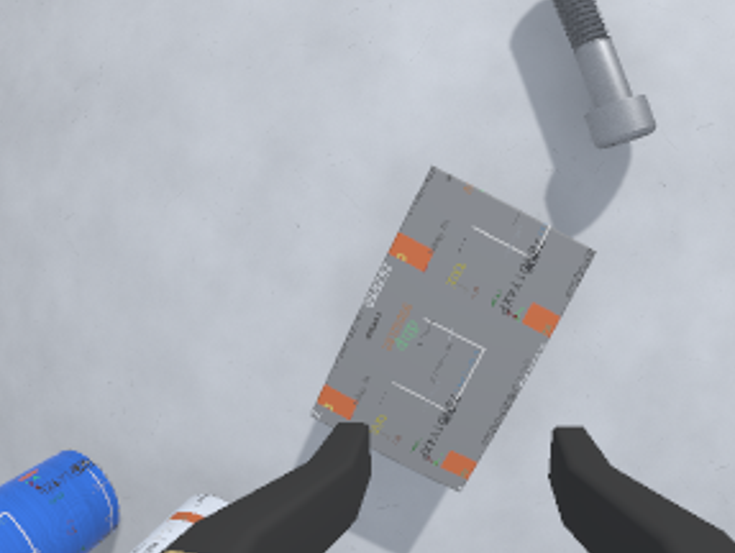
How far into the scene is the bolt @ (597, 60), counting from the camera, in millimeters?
That's 215 millimeters.

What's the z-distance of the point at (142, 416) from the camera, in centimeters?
Maybe 31.4 centimeters.

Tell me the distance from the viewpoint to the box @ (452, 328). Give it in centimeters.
About 22.7 centimeters from the camera.

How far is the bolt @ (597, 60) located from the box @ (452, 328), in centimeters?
Close to 13.7 centimeters.

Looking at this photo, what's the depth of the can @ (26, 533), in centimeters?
24.3 centimeters from the camera.

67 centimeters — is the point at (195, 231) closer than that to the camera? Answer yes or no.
Yes

